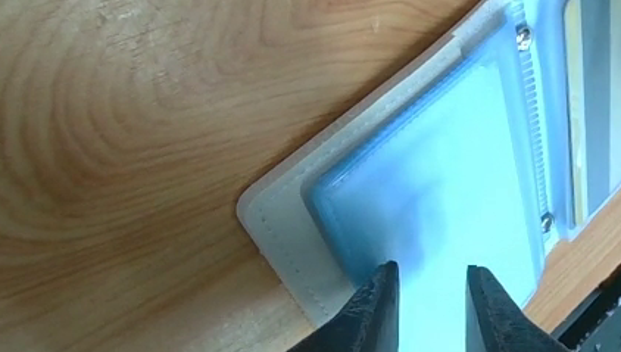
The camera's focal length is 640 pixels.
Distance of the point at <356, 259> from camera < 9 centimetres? no
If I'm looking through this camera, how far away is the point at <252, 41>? Maybe 11.1 centimetres.
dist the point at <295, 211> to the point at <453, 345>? It comes to 7.8 centimetres.
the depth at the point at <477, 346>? Roughly 10.2 centimetres.
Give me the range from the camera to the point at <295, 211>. 12.8 centimetres from the camera.
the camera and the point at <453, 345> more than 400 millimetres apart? no
